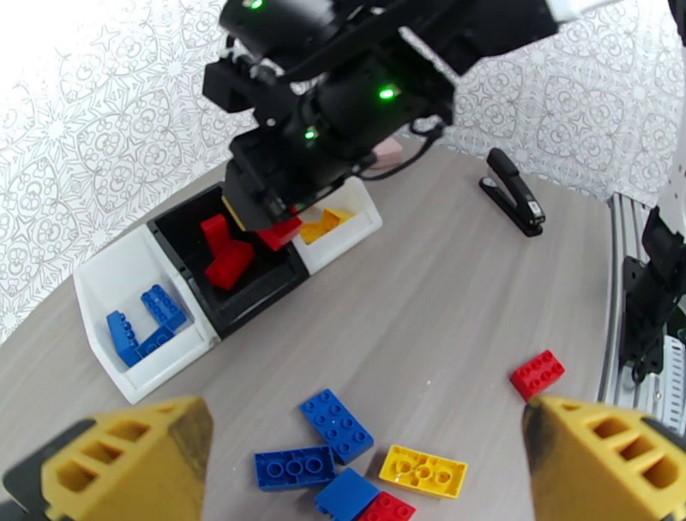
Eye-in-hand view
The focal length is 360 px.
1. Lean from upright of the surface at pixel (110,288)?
2 deg
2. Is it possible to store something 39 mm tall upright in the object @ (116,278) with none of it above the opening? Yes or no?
yes
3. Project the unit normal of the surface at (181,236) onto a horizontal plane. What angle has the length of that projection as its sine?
88 deg
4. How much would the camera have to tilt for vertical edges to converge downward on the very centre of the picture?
46 deg
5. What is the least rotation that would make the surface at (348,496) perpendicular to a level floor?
89 deg
